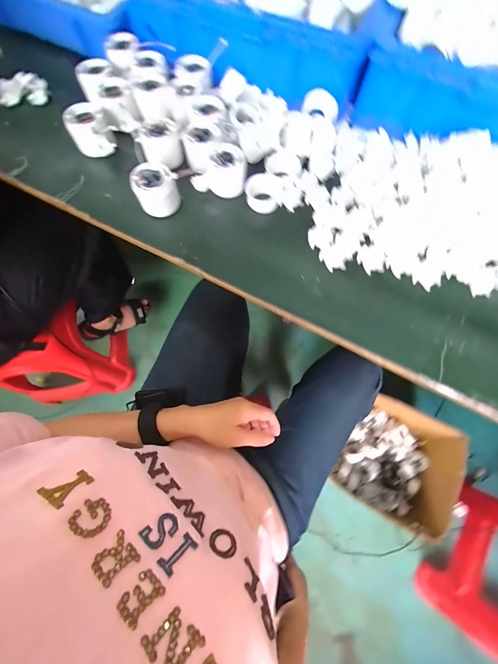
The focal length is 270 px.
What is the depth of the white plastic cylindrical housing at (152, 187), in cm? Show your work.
Edges: (155, 163), (155, 218)
True size ≈ 8.2 cm
Size in the image = 218 - 163 = 55 px
Distance from the camera = focal length × true size / size in the image = 270 × 8.2 / 55 = 40.3 cm
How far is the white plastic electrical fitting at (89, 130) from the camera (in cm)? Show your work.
Edges: (75, 104), (104, 157)
True size ≈ 9.8 cm
Size in the image = √((104 - 75)² + (157 - 104)²) = 60 px
Distance from the camera = focal length × true size / size in the image = 270 × 9.8 / 60 = 44.1 cm
